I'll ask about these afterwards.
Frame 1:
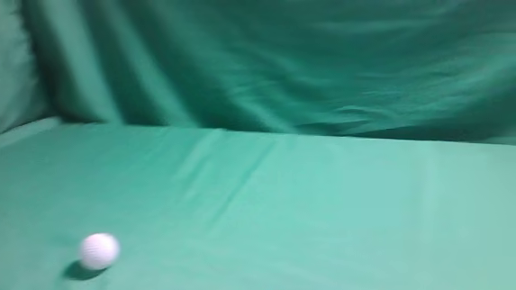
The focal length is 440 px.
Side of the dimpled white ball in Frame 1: left.
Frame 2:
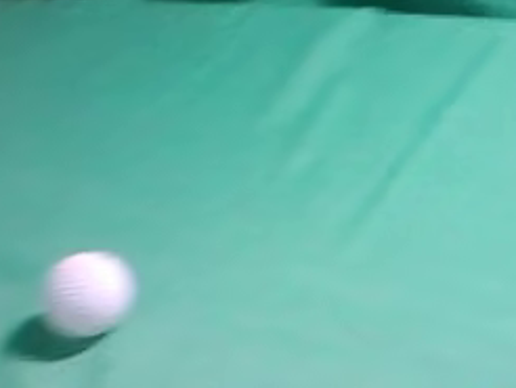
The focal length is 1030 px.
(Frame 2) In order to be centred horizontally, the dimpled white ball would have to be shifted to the right.
